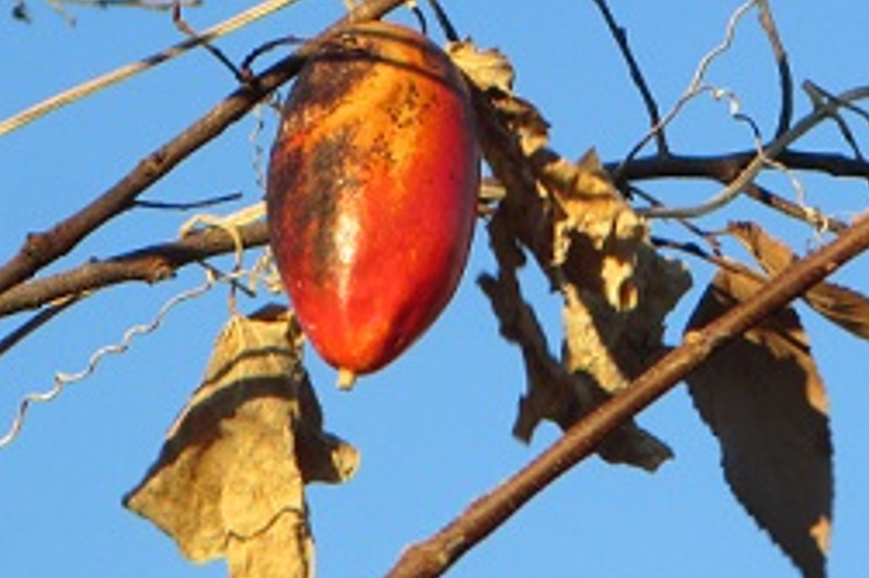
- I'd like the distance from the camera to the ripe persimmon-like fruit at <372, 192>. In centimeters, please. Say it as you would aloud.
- seventy-five centimetres
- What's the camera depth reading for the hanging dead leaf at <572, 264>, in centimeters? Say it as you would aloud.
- seventy-nine centimetres
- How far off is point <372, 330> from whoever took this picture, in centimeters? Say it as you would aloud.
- seventy-five centimetres
